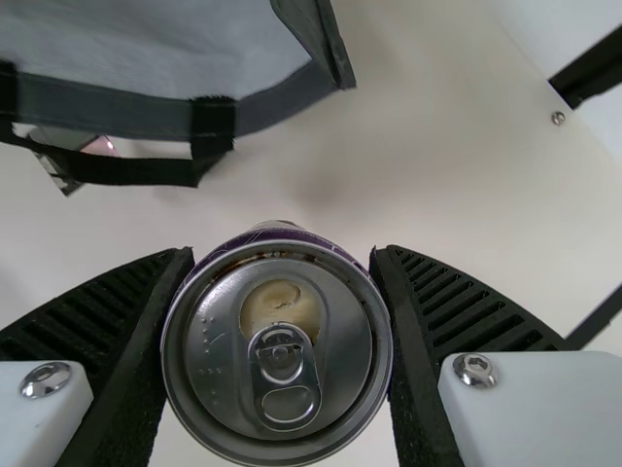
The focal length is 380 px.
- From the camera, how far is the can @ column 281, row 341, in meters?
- approximately 0.088 meters
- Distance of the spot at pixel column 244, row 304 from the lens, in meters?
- approximately 0.092 meters
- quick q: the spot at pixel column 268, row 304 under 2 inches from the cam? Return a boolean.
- false
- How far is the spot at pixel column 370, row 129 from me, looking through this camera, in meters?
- approximately 0.362 meters
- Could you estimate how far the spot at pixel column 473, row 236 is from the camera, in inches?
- approximately 14.1 inches
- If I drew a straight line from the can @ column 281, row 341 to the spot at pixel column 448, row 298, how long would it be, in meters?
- approximately 0.041 meters
